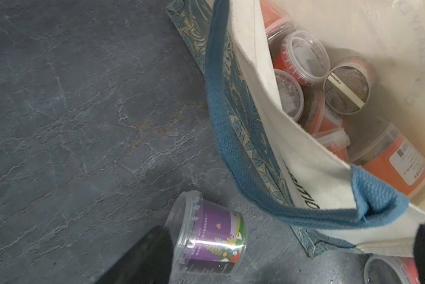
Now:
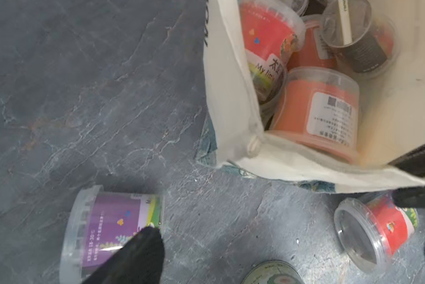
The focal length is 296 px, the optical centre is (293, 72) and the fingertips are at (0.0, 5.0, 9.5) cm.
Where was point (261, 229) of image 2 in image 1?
[303, 264]
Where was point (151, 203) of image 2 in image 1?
[237, 216]
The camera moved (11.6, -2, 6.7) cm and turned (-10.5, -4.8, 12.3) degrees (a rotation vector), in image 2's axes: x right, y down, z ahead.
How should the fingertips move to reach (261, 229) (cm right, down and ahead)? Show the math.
Same point in image 1: (303, 264)
Lens distortion: small
With the camera's turn undone = (303, 264) rotated by (10.5, 4.8, -12.3) degrees = (358, 188)
Shift in x = 358 - 261 = 97 px
Pixels from centre = 358 - 293 = 65 px
Depth = (focal length · move right - pixels from centre · move ahead) / shift = (296 · 11.6 - 65 · 6.7) / 97 = (3433.6 - 435.5) / 97 = 2998.1 / 97 = 30.9 cm
Right of the camera ≈ -3.4 cm
Down from the camera ≈ 15.3 cm
Offset = (right, down, depth) - fingertips = (-3.4, 15.3, 30.9) - (0.0, 5.0, 9.5) = (-3.4, 10.3, 21.4) cm
Would the fingertips close on that exact spot? no
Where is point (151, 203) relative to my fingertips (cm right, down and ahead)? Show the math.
Same point in image 1: (237, 216)
Lens distortion: small
With the camera's turn undone = (237, 216) rotated by (10.5, 4.8, -12.3) degrees = (289, 158)
Shift in x = 289 - 151 = 138 px
Pixels from centre = 289 - 293 = -4 px
Depth = (focal length · move right - pixels from centre · move ahead) / shift = (296 · 11.6 - (-4) · 6.7) / 138 = (3433.6 - (-26.8)) / 138 = 3460.4 / 138 = 25.1 cm
Right of the camera ≈ -12.1 cm
Down from the camera ≈ 10.4 cm
Offset = (right, down, depth) - fingertips = (-12.1, 10.4, 25.1) - (0.0, 5.0, 9.5) = (-12.1, 5.4, 15.6) cm
Would the fingertips close on that exact spot? no
